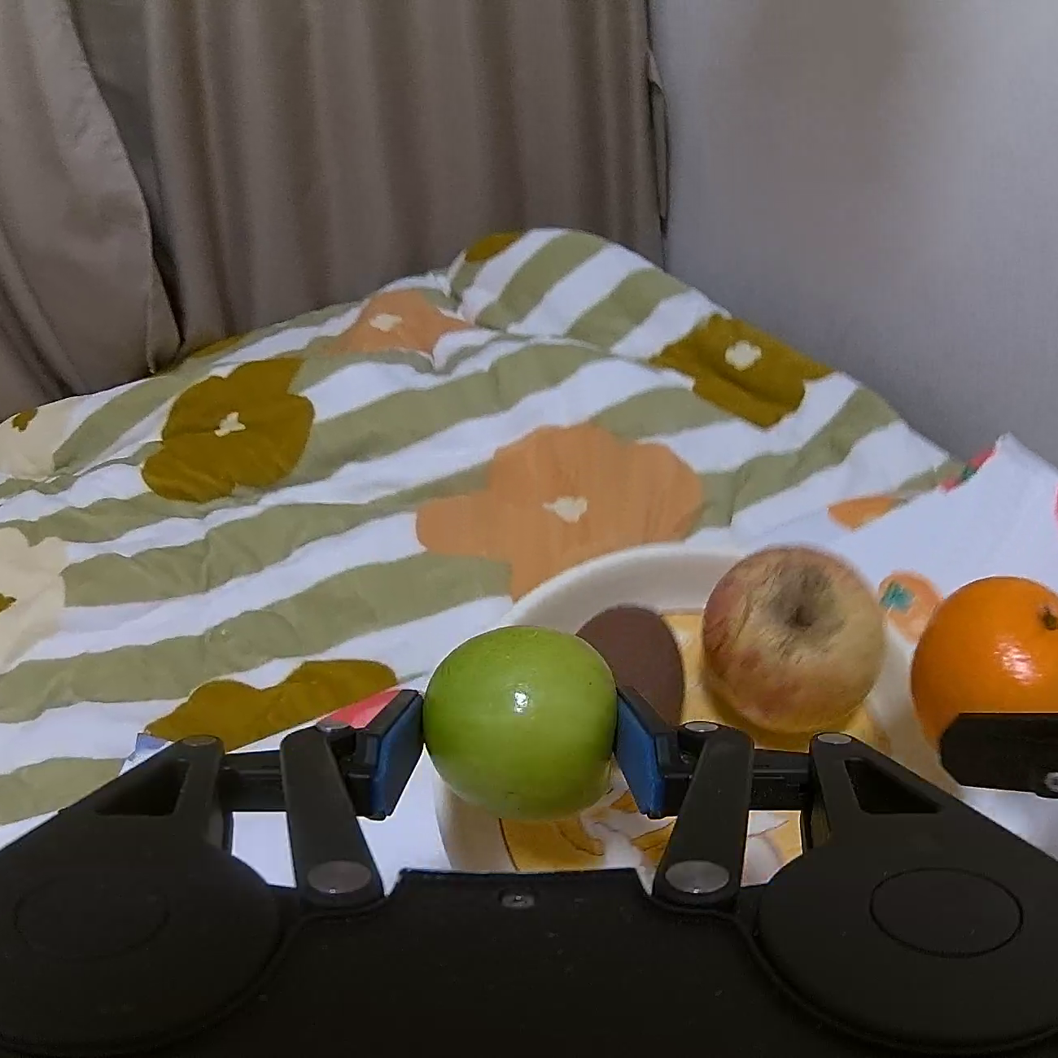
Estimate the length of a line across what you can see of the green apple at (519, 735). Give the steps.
Real size ≈ 4.6 cm
Opposite edges: (519, 627), (519, 819)
Size in pixels = 819 - 627 = 192 px
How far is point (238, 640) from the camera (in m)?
0.53
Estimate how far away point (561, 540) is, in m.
0.56
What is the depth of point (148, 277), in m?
0.76
